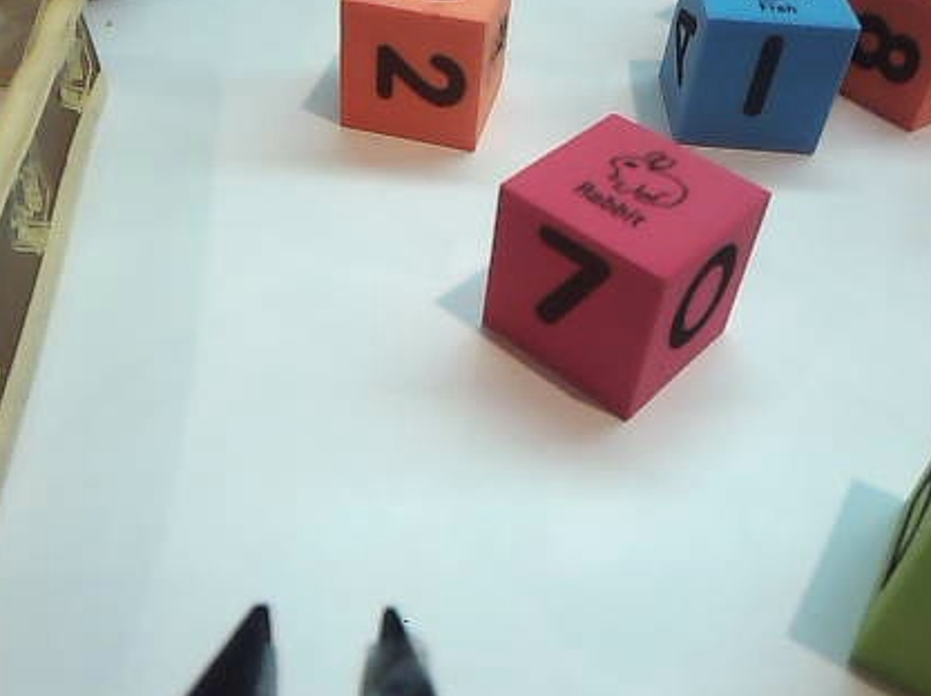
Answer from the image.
Prompt: If the image were spun half a turn in its own plane, would the red block @ column 624, row 237 lie to the left or right of the orange block @ column 427, row 5?
Response: Left.

Prompt: If the red block @ column 624, row 237 were mistakenly moved to exactly where the orange block @ column 427, row 5 is, would it shift to the right or left?
Response: Left.

